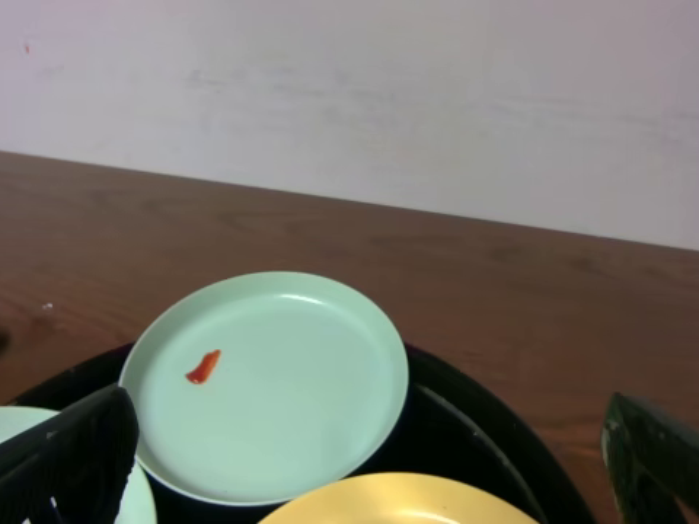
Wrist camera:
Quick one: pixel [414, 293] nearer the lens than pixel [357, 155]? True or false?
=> True.
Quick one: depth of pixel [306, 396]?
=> The camera is separated from pixel [306, 396] by 12.4 inches.
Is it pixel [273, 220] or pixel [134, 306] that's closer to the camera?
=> When pixel [273, 220] and pixel [134, 306] are compared by distance to the camera, the closer is pixel [134, 306].
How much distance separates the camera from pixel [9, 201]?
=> The camera sees pixel [9, 201] at a depth of 24.2 inches.
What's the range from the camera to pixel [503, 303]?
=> The distance from the camera to pixel [503, 303] is 17.6 inches.
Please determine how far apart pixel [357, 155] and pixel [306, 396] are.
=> distance from pixel [357, 155] to pixel [306, 396] is roughly 14.7 inches
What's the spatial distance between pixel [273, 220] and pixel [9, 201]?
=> The vector from pixel [273, 220] to pixel [9, 201] has a length of 13.5 inches.
